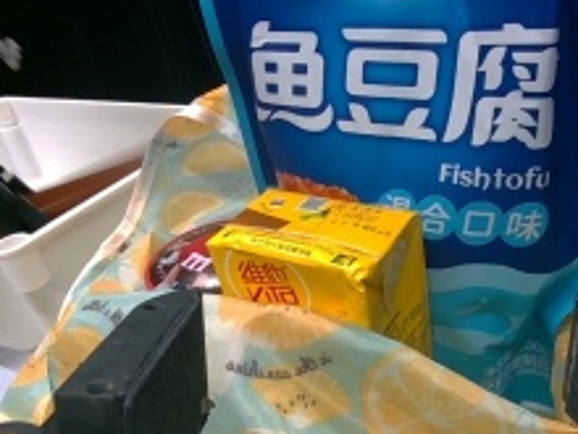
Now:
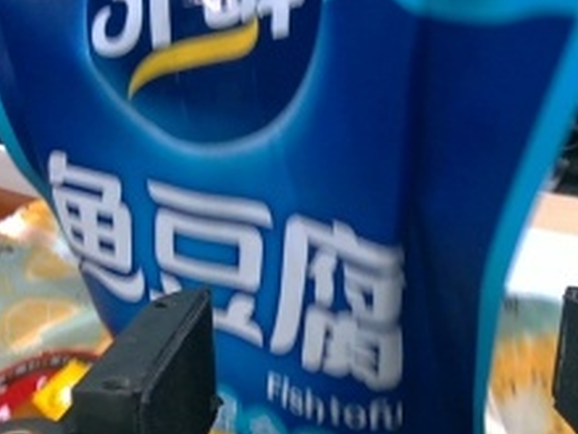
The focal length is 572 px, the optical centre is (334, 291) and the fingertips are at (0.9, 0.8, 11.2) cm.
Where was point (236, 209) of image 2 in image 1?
[417, 36]
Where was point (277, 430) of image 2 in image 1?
[446, 209]
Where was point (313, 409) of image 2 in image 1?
[481, 180]
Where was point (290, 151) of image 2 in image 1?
out of view
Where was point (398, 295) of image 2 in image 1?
[554, 66]
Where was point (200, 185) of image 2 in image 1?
[388, 23]
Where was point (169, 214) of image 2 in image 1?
[360, 51]
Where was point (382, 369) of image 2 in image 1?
[539, 129]
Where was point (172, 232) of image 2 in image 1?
[361, 66]
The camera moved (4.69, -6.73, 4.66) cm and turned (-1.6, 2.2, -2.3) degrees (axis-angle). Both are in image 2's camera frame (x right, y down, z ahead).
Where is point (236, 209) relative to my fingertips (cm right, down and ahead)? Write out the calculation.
In image 1: (417, 36)
Lens distortion: small
Without the rotation = (417, 36) rotated by (1.6, -2.2, 2.3) degrees = (406, 21)
Shift in y = 21 − 209 = -188 px
Pixels from centre = 21 − 291 = -270 px
Depth = (focal length × move down − pixels from centre × move ahead) ÷ shift = (572 × (-6.73) − (-270) × 4.66) ÷ (-188) = (-3849.56 − (-1258.2)) ÷ (-188) = -2591.36 ÷ (-188) = 13.8 cm
Right of the camera = (x − centre x) × depth ÷ focal length = (236 − 334) × 13.8 ÷ 572 = -2.4 cm
Down from the camera = (y − centre y) × depth ÷ focal length = (209 − 291) × 13.8 ÷ 572 = -2.0 cm
From the fingertips = (right, down, depth) − fingertips = (-2.4, -2.0, 13.8) − (0.9, 0.8, 11.2) = (-3.3, -2.8, 2.6) cm
Between the fingers? no
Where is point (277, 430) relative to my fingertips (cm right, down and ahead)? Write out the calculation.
In image 1: (446, 209)
Lens distortion: small
Without the rotation = (446, 209) rotated by (1.6, -2.2, 2.3) degrees = (427, 197)
Shift in y = 197 − 430 = -233 px
Pixels from centre = 197 − 291 = -94 px
Depth = (focal length × move down − pixels from centre × move ahead) ÷ shift = (572 × (-6.73) − (-94) × 4.66) ÷ (-233) = (-3849.56 − (-438.04)) ÷ (-233) = -3411.52 ÷ (-233) = 14.6 cm
Right of the camera = (x − centre x) × depth ÷ focal length = (277 − 334) × 14.6 ÷ 572 = -1.5 cm
Down from the camera = (y − centre y) × depth ÷ focal length = (430 − 291) × 14.6 ÷ 572 = 3.5 cm
From the fingertips = (right, down, depth) − fingertips = (-1.5, 3.5, 14.6) − (0.9, 0.8, 11.2) = (-2.4, 2.7, 3.4) cm
Between the fingers? no
